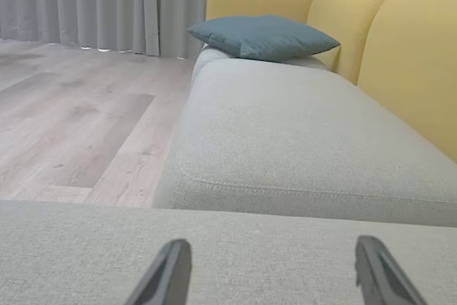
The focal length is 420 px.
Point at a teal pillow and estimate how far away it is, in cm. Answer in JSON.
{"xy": [268, 38], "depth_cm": 160.9}
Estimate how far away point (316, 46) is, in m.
1.71
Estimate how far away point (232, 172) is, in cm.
63.2
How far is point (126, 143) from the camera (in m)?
1.60
